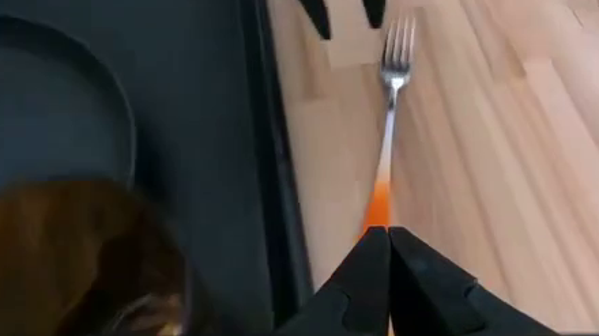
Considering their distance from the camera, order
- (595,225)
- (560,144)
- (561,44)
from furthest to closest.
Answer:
1. (561,44)
2. (560,144)
3. (595,225)

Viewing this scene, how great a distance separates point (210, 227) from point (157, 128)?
0.079 meters

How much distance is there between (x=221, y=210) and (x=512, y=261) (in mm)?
170

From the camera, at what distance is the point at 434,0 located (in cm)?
33.8

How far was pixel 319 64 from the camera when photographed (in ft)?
1.026

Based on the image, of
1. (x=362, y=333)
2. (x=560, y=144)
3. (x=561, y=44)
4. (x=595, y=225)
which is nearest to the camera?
(x=362, y=333)

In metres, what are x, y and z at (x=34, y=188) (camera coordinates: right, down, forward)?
(-0.085, 0.007, 0.153)

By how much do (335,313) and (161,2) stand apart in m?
0.341

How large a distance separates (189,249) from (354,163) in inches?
4.27

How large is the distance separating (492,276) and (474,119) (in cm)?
10.6

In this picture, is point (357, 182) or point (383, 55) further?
point (383, 55)

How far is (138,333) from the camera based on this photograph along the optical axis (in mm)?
227

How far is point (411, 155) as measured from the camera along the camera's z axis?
275 mm

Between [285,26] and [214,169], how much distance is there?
12.6 centimetres

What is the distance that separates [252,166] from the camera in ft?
0.907

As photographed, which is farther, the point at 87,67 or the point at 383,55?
the point at 383,55

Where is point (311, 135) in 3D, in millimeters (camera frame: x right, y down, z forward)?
(8, -21, 286)

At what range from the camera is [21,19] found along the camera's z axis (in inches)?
11.51

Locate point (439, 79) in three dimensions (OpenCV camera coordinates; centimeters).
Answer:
(9.9, -6.2, 30.1)

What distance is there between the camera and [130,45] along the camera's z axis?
0.330 m

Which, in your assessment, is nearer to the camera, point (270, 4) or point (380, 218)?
point (380, 218)

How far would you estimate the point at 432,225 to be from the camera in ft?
0.828

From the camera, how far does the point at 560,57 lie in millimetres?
306
